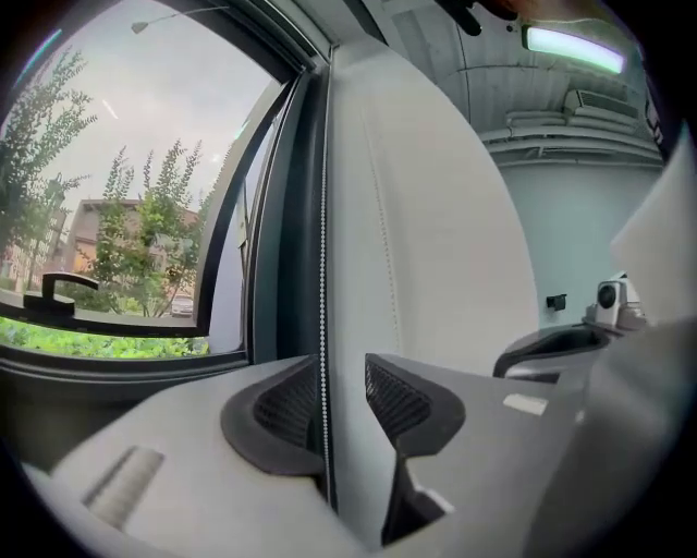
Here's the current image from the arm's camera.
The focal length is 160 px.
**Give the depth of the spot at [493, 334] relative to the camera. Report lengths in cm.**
The spot at [493, 334] sits about 11.1 cm away.

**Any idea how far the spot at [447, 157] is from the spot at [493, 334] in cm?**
The distance is about 19.5 cm.

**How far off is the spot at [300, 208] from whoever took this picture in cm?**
It's about 20.6 cm away.

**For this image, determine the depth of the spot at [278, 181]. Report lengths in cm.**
Maybe 20.1 cm.

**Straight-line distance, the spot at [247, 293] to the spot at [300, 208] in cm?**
That's roughly 12.5 cm.

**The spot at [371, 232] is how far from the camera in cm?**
It's about 19.1 cm away.

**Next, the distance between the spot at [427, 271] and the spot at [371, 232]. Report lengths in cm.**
Best guess: 7.9 cm.

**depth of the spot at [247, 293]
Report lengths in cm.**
16.3 cm or so.

